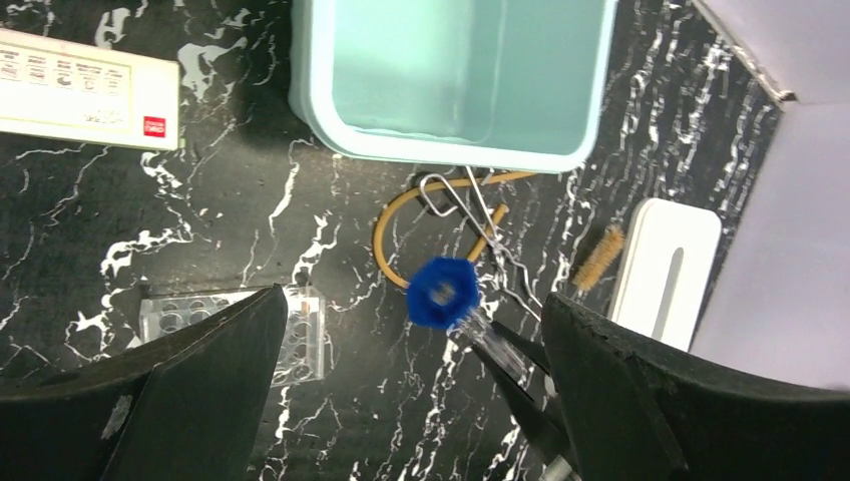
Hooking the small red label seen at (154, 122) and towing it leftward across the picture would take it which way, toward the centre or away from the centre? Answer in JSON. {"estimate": "away from the centre"}
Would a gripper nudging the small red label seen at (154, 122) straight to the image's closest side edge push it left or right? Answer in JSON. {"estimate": "left"}
